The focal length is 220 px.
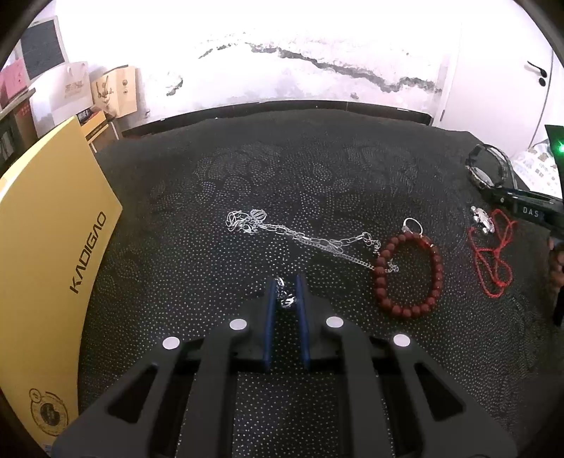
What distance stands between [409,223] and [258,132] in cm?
20.4

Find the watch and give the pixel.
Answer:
(488,169)

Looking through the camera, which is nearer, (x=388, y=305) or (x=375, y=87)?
(x=388, y=305)

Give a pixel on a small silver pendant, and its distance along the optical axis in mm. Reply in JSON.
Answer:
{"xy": [286, 299], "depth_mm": 123}

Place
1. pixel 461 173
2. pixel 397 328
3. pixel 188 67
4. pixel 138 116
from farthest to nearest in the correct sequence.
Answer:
pixel 138 116 → pixel 188 67 → pixel 461 173 → pixel 397 328

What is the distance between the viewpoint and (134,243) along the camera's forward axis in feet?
0.48

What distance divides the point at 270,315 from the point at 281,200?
0.351 feet

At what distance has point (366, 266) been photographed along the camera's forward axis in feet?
0.45

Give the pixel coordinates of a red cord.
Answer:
(494,257)

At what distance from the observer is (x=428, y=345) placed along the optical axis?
3.86 inches

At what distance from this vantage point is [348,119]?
0.29 meters

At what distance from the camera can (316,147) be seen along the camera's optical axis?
0.23 metres

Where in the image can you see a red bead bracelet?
(411, 273)

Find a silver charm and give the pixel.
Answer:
(483, 219)

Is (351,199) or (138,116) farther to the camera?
(138,116)

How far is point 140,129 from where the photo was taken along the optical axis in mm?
1199

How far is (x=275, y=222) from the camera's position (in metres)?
0.16

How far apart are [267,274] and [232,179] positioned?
101 mm

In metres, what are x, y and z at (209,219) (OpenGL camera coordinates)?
(-0.058, 0.007, -0.162)

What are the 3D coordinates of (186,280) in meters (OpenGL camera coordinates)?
(-0.064, -0.034, -0.130)

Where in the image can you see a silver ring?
(412, 224)

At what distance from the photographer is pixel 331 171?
0.659ft

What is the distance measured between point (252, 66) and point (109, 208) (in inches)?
53.02
